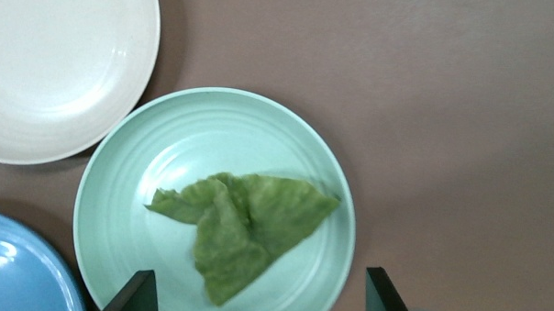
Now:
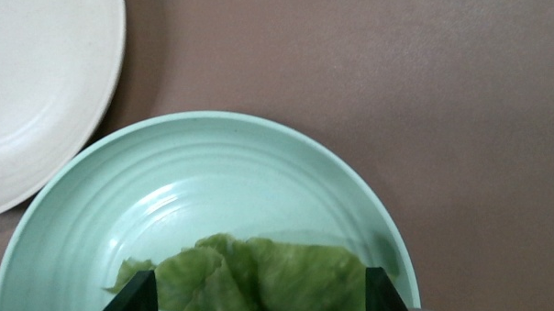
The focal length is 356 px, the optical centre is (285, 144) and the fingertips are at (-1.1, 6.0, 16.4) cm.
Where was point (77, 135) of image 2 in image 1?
[124, 102]
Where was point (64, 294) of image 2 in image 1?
[116, 210]
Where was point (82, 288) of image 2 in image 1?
[128, 207]
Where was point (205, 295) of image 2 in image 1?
[213, 211]
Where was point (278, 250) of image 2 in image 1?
[261, 180]
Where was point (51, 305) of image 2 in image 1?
[108, 216]
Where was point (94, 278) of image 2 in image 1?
[136, 200]
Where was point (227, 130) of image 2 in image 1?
[229, 101]
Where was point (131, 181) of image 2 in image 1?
[162, 134]
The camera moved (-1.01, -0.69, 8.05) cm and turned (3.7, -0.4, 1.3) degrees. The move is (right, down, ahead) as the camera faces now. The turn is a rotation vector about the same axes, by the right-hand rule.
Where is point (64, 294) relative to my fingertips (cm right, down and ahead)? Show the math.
Match in image 1: (116, 210)
Lens distortion: small
Without the rotation = (116, 210) rotated by (-3.7, 0.4, -1.3) degrees = (118, 238)
Disparity in y = 238 - 294 = -56 px
Pixels from centre = 238 - 144 = 94 px
Depth = (focal length * move down - pixels from centre * move ahead) / disparity = (356 * (-0.69) - 94 * 8.05) / (-56) = (-245.64 - 756.7) / (-56) = -1002.34 / (-56) = 17.9 cm
Right of the camera ≈ -11.3 cm
Down from the camera ≈ 7.7 cm
Offset = (right, down, depth) - fingertips = (-11.3, 7.7, 17.9) - (-1.1, 6.0, 16.4) = (-10.2, 1.7, 1.5) cm
Between the fingers? no
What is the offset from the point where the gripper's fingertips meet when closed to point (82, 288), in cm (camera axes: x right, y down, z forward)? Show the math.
Match in image 1: (128, 207)
Lens distortion: small
Without the rotation = (128, 207) rotated by (-3.7, 0.4, -1.3) degrees = (131, 234)
Disparity in y = 234 - 288 = -54 px
Pixels from centre = 234 - 144 = 90 px
Depth = (focal length * move down - pixels from centre * move ahead) / disparity = (356 * (-0.69) - 90 * 8.05) / (-54) = (-245.64 - 724.5) / (-54) = -970.14 / (-54) = 18.0 cm
Right of the camera ≈ -10.4 cm
Down from the camera ≈ 7.4 cm
Offset = (right, down, depth) - fingertips = (-10.4, 7.4, 18.0) - (-1.1, 6.0, 16.4) = (-9.3, 1.4, 1.6) cm
Between the fingers? no
